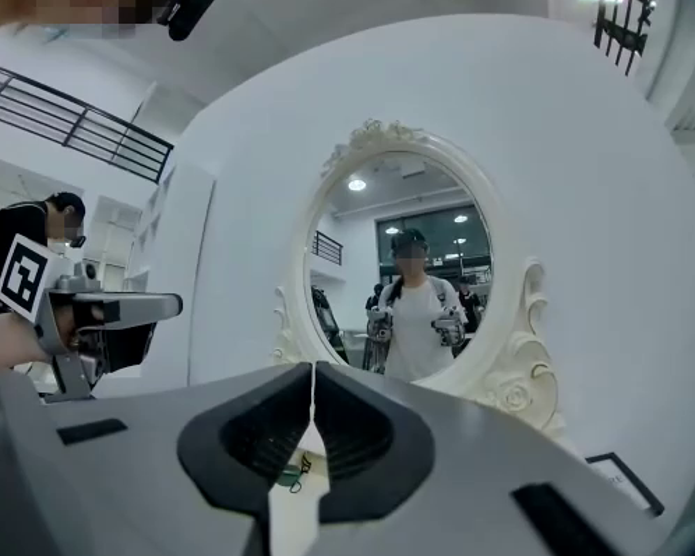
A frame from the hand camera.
Question: How far off is the spot at (320,143) from whoever took this picture?
Answer: around 643 mm

Question: is the spot at (274,200) further away than 1000 mm from cam
Answer: nope

Question: Is the spot at (165,144) nearer to the camera than the spot at (249,322), or the other way round?
Answer: the spot at (249,322)

